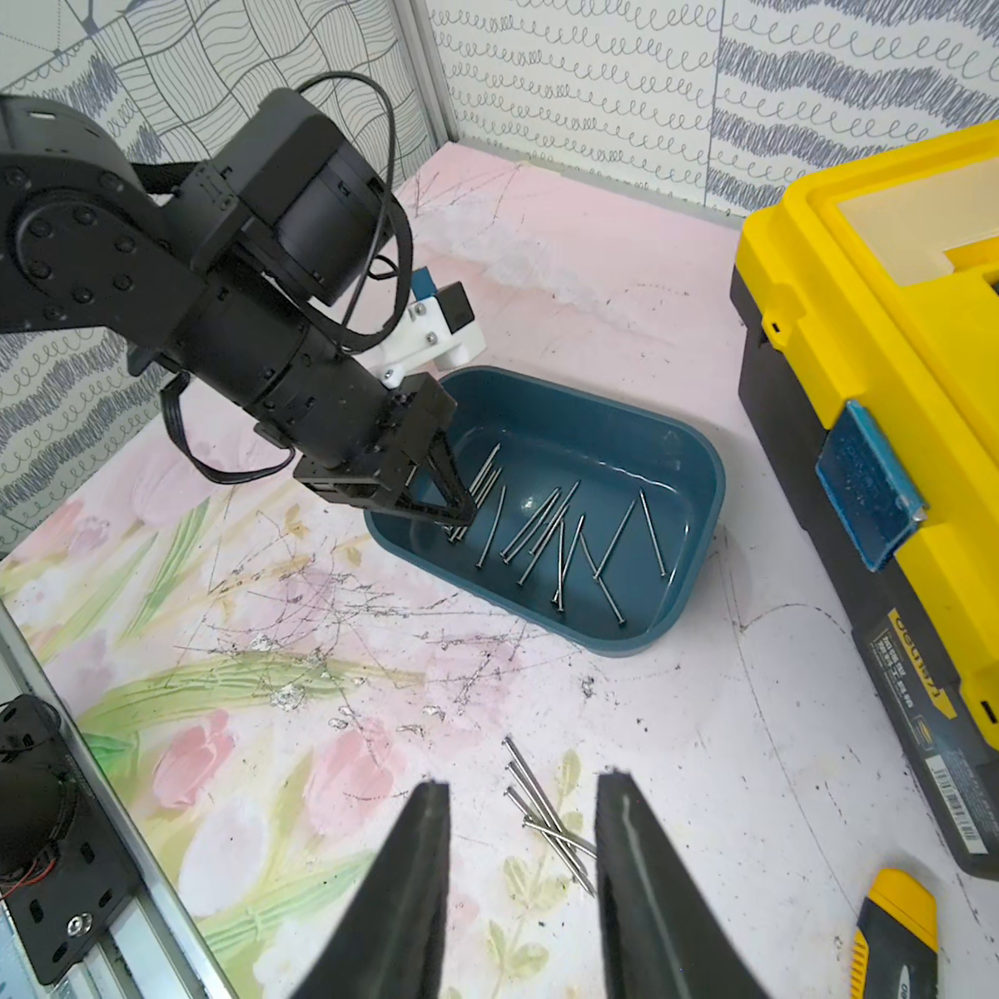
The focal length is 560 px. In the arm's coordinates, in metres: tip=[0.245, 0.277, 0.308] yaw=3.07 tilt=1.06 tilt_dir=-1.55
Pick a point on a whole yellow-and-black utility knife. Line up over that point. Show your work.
Whole yellow-and-black utility knife: at (898, 938)
Spot straight below the gripper: (599, 865)
Offset right in the picture ≈ 0.148 m
Offset up in the picture ≈ -0.029 m
Picture right, in the arm's axes = (cos(yaw), sin(yaw)) = (cos(3.07), sin(3.07)) = (-0.997, 0.072)
Picture up, in the arm's axes = (-sin(yaw), cos(yaw)) = (-0.072, -0.997)
Move = offset right · picture right + offset up · picture up = 0.148 · (-0.997, 0.072) + (-0.029) · (-0.072, -0.997) = (-0.145, 0.040) m
New position = tip + move = (0.245, 0.277) + (-0.145, 0.040) = (0.100, 0.317) m
Distance to move = √((-0.145)² + 0.040²) = 0.150 m
Lined up to begin with (within 0.02 m)? 0.150 ≥ 0.02, so no
